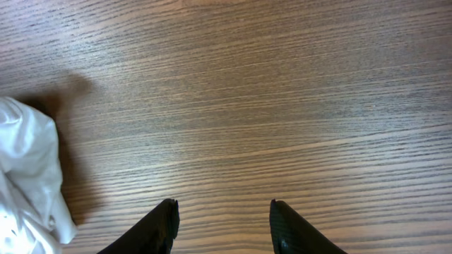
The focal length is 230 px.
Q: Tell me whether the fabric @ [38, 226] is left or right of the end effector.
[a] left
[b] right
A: [a]
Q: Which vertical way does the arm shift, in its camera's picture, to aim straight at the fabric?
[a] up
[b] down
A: [b]
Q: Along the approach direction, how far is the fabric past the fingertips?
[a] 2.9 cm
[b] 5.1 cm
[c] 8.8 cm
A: [c]
